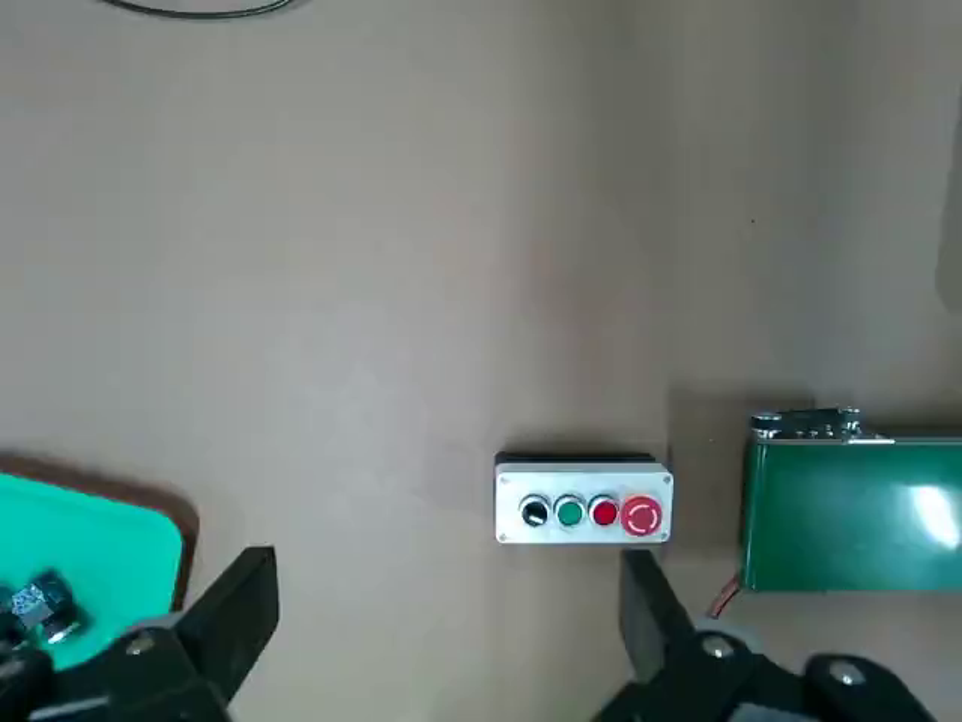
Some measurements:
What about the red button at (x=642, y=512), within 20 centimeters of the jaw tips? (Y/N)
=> N
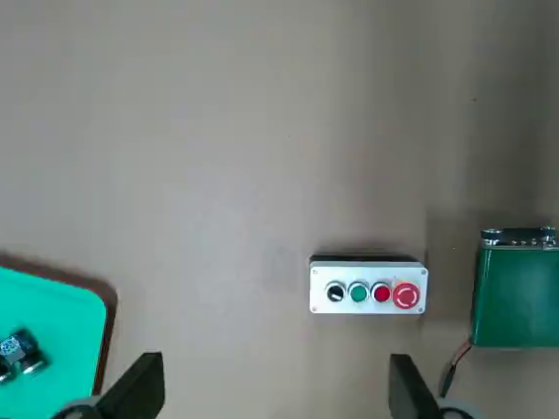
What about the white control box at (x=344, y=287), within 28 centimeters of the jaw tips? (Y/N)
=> N
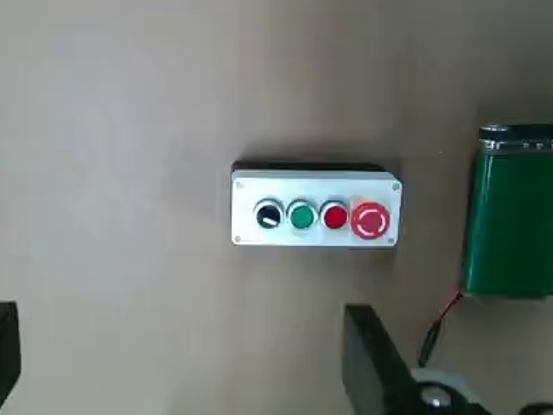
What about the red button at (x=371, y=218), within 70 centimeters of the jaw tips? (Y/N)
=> Y
